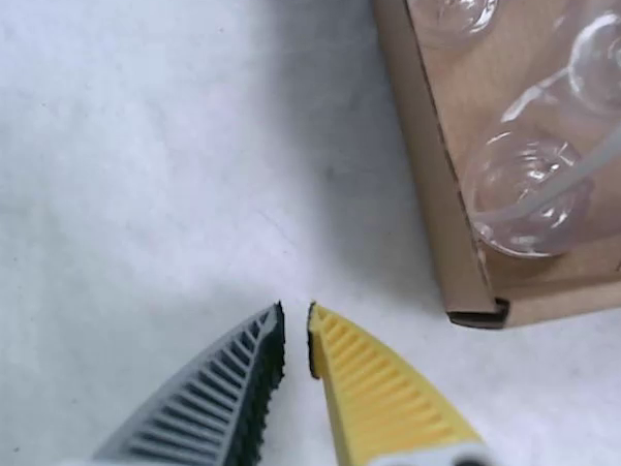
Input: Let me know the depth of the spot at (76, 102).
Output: 6.8 inches
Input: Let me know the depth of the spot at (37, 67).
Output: 6.9 inches
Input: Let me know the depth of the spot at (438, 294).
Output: 6.1 inches
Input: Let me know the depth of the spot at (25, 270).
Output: 6.4 inches
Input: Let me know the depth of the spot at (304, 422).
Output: 5.9 inches
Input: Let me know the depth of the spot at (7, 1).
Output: 7.1 inches
